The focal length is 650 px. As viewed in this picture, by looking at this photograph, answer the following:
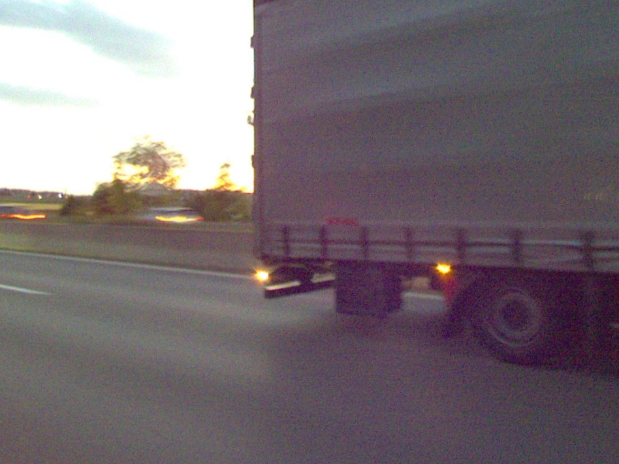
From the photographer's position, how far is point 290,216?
745 cm

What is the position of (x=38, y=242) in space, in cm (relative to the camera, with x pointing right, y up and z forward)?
(-799, -28, 1917)

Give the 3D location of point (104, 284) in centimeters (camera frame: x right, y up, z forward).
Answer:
(-361, -89, 1153)

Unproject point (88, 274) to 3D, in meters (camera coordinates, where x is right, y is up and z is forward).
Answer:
(-4.57, -0.84, 13.50)

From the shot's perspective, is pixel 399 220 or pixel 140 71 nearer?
pixel 399 220

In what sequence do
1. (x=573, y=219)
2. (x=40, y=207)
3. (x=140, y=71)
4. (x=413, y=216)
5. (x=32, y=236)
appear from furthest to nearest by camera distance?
(x=40, y=207) > (x=32, y=236) > (x=140, y=71) > (x=413, y=216) > (x=573, y=219)

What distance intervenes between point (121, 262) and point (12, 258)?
3.53 m

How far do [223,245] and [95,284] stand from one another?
4.42 metres

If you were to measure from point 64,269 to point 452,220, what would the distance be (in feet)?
35.1

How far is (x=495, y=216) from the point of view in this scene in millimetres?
5876

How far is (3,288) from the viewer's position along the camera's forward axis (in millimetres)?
11127

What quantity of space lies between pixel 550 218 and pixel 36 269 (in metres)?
12.2

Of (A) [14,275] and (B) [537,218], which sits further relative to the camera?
(A) [14,275]

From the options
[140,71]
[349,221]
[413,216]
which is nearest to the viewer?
[413,216]

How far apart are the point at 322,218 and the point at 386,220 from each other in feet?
2.75

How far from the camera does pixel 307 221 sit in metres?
7.24

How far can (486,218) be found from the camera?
593 cm

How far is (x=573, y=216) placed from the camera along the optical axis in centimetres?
543

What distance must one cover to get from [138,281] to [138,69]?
4389mm

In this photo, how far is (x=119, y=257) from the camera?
53.0ft

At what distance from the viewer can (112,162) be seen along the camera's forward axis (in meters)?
57.9

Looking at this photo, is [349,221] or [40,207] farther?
[40,207]

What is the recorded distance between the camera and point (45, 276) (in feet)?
42.9
